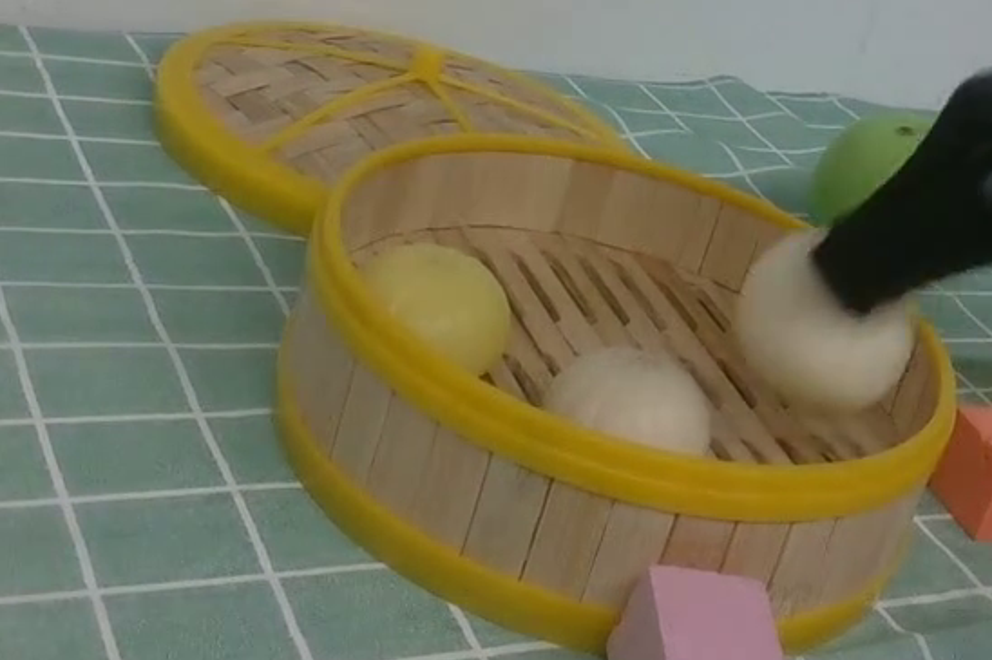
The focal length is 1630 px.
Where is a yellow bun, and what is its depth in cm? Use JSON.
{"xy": [435, 290], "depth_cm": 50.0}
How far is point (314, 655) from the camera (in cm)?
42.7
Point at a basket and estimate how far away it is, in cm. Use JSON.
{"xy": [524, 512], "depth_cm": 45.0}
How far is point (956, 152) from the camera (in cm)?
46.6
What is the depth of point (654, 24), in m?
0.925
